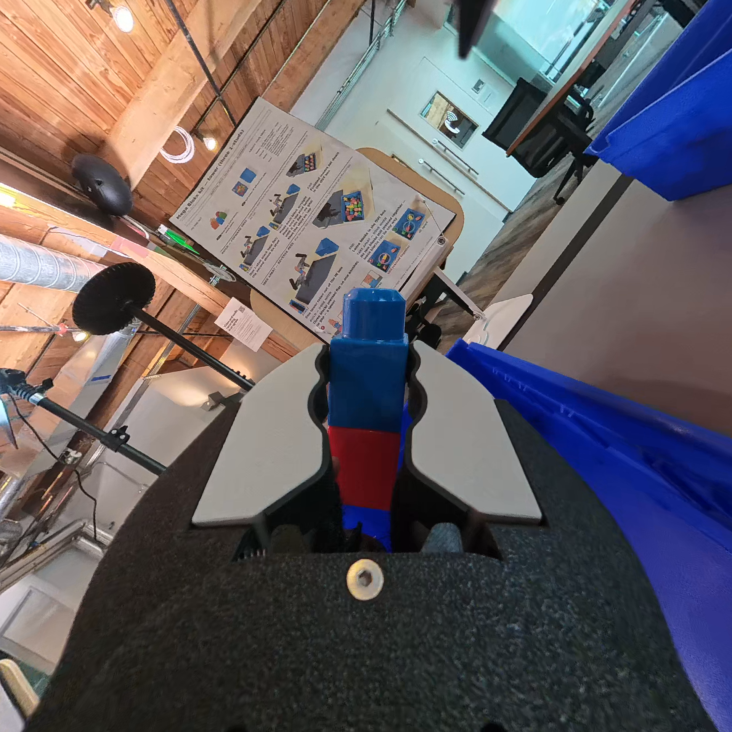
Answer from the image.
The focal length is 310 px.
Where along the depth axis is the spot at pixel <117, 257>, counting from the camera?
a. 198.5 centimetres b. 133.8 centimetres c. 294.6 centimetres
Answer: c
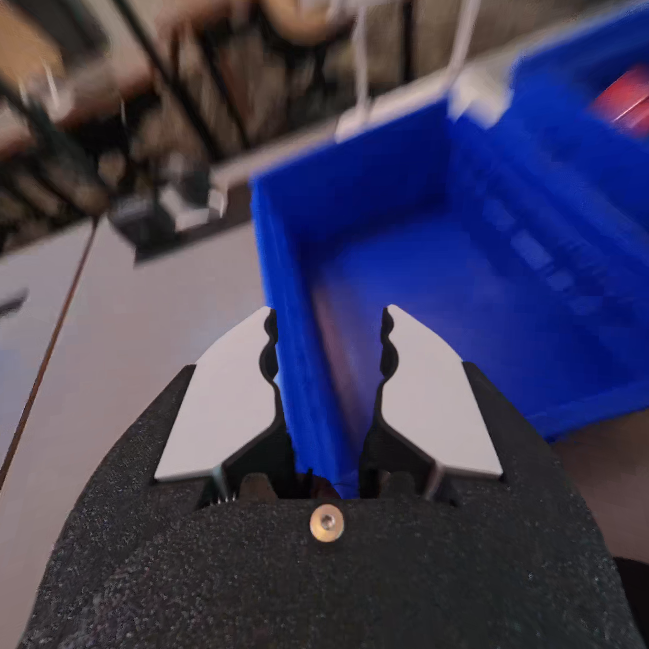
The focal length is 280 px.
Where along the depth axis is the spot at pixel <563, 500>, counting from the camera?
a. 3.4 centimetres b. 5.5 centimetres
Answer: b
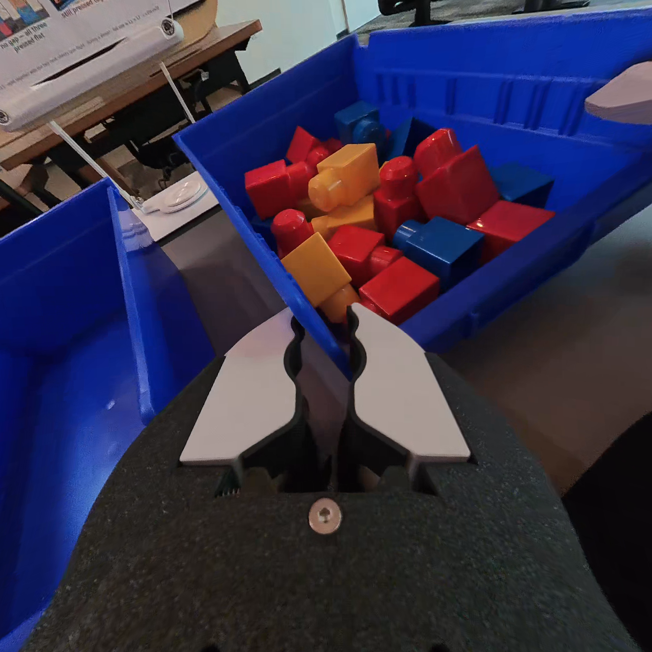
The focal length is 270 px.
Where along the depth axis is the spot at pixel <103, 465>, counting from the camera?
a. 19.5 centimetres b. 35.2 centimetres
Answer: a
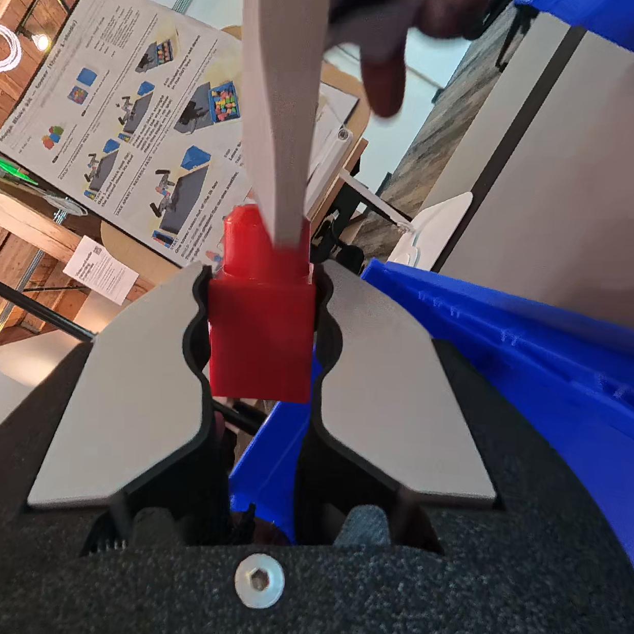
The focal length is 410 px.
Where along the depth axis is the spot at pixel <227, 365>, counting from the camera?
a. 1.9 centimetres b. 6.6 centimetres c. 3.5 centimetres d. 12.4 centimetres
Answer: d
